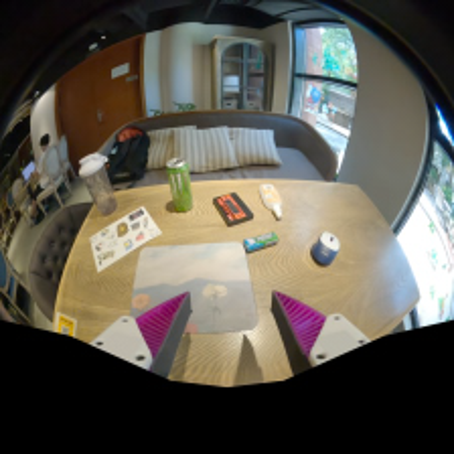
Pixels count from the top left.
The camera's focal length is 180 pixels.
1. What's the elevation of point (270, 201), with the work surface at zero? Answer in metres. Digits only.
0.021
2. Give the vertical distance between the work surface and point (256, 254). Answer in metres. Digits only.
0.000
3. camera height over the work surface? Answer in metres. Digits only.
0.351
